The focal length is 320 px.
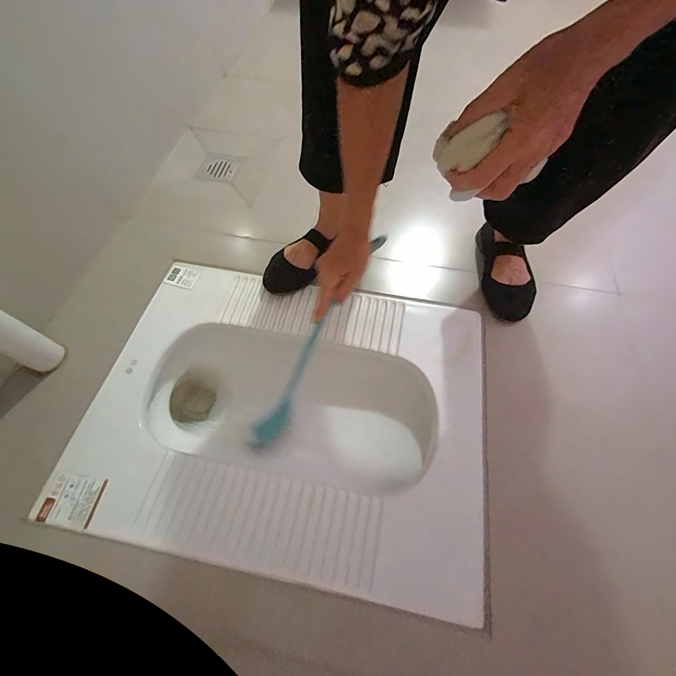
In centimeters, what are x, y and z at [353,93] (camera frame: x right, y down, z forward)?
(1.5, -24.2, 31.3)

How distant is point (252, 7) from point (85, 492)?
1.405 meters

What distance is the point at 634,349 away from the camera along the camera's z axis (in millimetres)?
845

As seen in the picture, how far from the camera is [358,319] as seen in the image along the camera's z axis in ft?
1.841

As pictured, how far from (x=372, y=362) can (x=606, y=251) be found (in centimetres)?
88.7

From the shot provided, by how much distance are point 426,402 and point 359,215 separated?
0.348 m

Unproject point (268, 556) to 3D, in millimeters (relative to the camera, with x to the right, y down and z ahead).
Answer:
(-86, 272, 394)

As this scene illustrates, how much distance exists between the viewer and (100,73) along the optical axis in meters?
0.634

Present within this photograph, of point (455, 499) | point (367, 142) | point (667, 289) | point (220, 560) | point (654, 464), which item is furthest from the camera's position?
point (667, 289)

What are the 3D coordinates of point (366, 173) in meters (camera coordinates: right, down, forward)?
(0.034, -0.197, 0.377)

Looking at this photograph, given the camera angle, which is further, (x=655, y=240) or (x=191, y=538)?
(x=655, y=240)

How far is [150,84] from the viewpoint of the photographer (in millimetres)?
768

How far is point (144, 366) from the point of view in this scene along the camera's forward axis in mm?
519

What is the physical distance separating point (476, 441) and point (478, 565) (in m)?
0.151

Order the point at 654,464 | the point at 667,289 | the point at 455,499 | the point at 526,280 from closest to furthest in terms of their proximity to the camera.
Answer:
the point at 455,499 < the point at 526,280 < the point at 654,464 < the point at 667,289

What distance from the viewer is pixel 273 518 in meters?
0.416

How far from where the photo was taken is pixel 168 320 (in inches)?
21.83

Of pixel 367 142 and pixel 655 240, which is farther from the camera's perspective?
pixel 655 240

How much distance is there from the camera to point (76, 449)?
453 millimetres

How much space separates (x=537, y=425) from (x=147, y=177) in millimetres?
1201

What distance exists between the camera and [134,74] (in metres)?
0.717

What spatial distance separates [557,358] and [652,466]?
14.48 inches

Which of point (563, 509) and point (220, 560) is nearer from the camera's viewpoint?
point (220, 560)
